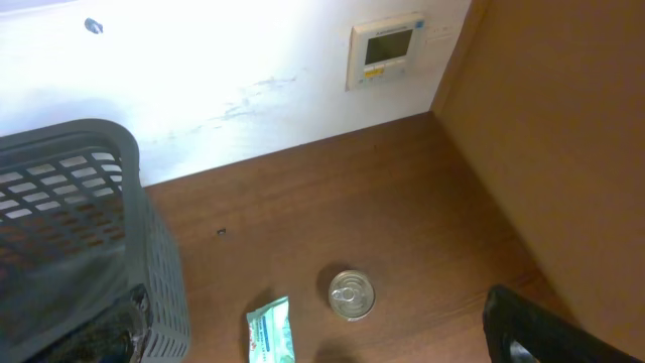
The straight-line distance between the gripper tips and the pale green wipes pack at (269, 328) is 17.3 inches.
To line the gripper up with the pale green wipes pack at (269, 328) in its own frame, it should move 3.0 inches left and 13.1 inches down.
